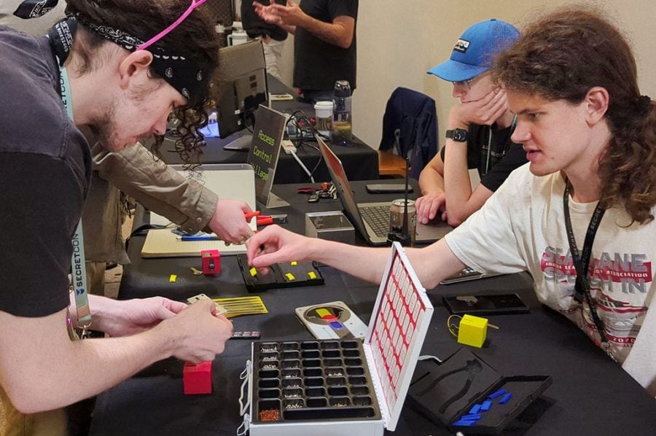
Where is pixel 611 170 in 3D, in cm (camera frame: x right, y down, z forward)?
(56, -9, 124)

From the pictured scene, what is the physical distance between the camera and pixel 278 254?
147 centimetres

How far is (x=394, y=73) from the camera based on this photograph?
14.9 ft

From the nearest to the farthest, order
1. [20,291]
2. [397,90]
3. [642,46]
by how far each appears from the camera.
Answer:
[20,291], [642,46], [397,90]

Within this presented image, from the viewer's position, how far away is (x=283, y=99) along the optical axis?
12.5 feet

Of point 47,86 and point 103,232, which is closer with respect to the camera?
point 47,86

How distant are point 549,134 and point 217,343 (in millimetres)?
765

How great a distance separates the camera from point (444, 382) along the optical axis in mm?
1125

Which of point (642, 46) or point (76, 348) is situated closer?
point (76, 348)

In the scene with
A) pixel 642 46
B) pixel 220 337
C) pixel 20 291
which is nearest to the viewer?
pixel 20 291

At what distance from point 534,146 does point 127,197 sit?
1319 mm

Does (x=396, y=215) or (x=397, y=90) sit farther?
(x=397, y=90)

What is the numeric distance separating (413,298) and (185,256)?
89cm

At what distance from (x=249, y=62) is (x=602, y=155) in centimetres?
183

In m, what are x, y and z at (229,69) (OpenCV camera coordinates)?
(-0.41, -0.61, 2.60)

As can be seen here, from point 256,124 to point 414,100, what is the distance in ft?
5.15

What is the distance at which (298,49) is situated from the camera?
12.4 ft

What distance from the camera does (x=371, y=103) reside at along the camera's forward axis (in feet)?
16.2

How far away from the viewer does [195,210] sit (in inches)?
68.9

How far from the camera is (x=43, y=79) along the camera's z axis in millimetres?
905

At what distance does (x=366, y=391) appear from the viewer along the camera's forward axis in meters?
1.03

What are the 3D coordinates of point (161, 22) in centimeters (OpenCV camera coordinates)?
(-28, -33, 105)

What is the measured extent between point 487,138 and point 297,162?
81cm
